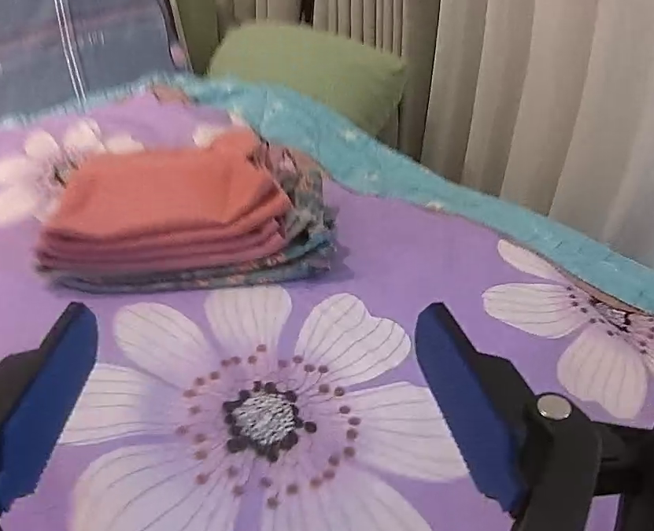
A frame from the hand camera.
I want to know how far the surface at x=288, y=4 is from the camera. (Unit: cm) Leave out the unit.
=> 113.2
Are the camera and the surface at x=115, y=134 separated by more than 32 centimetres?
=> yes
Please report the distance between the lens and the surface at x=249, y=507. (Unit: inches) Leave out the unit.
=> 8.3
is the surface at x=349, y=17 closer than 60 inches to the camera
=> yes
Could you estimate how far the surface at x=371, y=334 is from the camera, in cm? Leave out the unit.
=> 32.4
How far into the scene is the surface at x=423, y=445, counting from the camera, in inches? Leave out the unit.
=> 10.0
